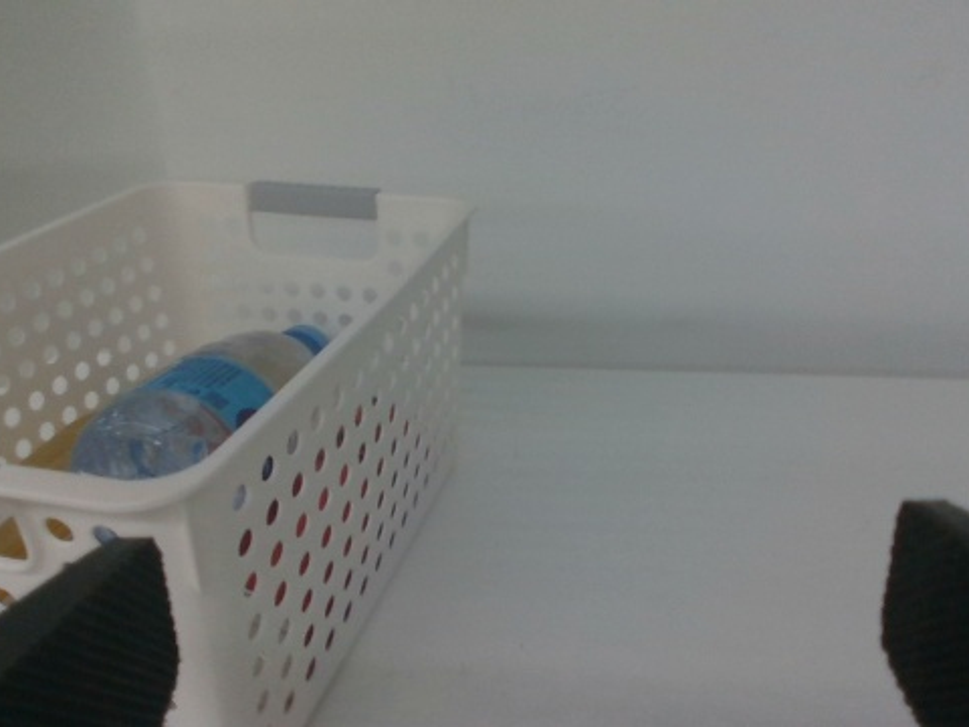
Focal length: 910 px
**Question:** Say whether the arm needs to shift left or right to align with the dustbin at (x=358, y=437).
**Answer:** Left

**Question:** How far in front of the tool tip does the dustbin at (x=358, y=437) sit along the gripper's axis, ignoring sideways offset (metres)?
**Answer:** Roughly 0.191 metres

